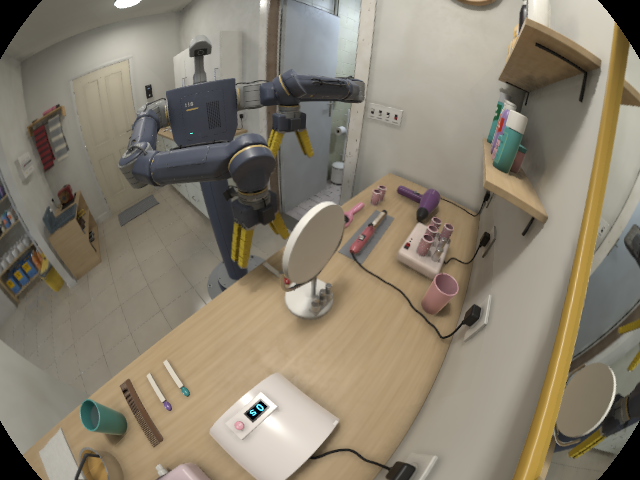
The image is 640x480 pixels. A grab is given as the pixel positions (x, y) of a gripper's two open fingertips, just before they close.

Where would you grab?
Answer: [[106, 401], [108, 437]]

